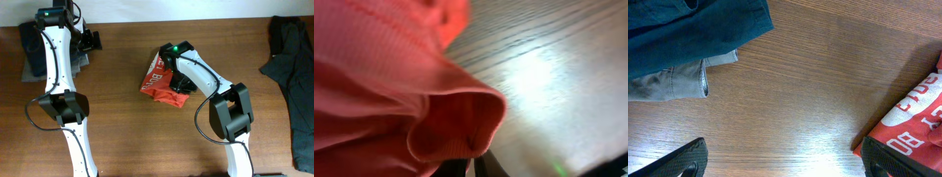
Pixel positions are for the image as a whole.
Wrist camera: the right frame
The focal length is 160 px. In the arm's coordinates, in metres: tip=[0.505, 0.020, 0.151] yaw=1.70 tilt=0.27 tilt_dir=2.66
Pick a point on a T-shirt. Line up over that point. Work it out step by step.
T-shirt: at (917, 118)
Spot straight below the gripper: (769, 86)
Offset right in the picture ≈ 0.253 m
Offset up in the picture ≈ -0.054 m
Picture right, in the arm's axes = (cos(yaw), sin(yaw)) = (cos(1.70), sin(1.70)) = (-0.129, 0.992)
Picture up, in the arm's axes = (-sin(yaw), cos(yaw)) = (-0.992, -0.129)
Move = offset right × picture right + offset up × picture up = 0.253 × (-0.129, 0.992) + (-0.054) × (-0.992, -0.129) = (0.021, 0.258) m
Target = tip + move = (0.505, 0.020) + (0.021, 0.258) = (0.526, 0.278) m
Length of the move = √(0.021² + 0.258²) = 0.259 m
Lined up before moving (within 0.02 m)? 0.259 ≥ 0.02, so no
